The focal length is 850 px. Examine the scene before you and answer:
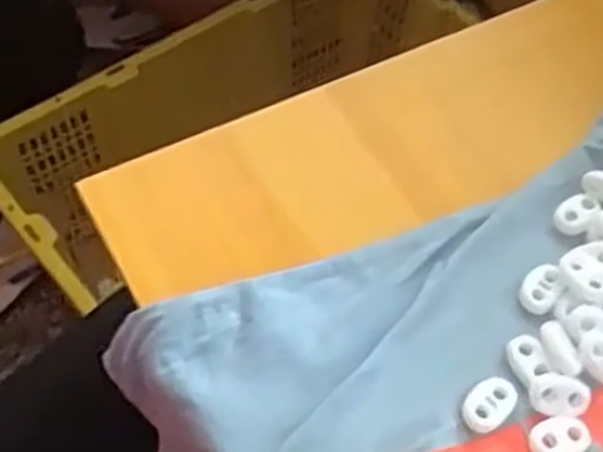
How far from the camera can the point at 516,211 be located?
35.6cm

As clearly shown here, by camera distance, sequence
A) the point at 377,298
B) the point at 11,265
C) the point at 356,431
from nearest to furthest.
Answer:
1. the point at 356,431
2. the point at 377,298
3. the point at 11,265

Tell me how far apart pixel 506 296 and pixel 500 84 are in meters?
0.12

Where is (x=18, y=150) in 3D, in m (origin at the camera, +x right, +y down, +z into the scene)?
(-0.248, -0.066, 0.759)

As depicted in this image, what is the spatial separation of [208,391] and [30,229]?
42.8 cm

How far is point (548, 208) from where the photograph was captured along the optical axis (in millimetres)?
358

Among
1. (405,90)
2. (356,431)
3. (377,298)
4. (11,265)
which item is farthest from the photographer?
(11,265)

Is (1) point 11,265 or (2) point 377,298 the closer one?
(2) point 377,298

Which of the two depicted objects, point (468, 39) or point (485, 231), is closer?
point (485, 231)

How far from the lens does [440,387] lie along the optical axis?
312 millimetres

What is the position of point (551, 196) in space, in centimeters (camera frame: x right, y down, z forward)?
(10.6, -1.3, 35.9)

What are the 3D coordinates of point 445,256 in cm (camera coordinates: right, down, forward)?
(5.8, 1.2, 34.3)

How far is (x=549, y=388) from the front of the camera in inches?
12.16

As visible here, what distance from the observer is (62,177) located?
2.632ft

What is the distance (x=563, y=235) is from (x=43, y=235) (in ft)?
1.51

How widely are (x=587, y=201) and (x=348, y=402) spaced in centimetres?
13.8

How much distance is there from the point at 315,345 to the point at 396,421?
0.04 m

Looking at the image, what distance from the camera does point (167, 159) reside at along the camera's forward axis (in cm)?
37.3

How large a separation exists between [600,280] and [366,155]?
12.3 centimetres

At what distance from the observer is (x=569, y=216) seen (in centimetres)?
35.4

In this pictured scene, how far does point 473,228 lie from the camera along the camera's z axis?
351 mm

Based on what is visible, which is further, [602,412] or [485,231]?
[485,231]

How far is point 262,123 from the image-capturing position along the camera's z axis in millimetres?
382
